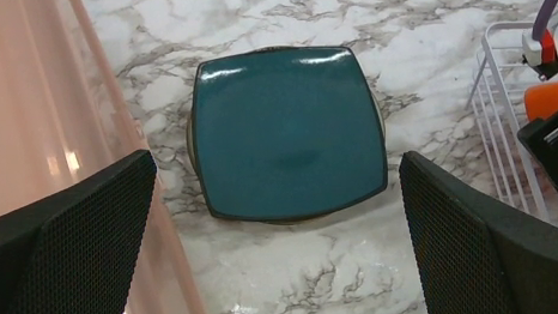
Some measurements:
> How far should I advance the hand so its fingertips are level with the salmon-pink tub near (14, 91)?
105 mm
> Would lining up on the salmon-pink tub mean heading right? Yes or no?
No
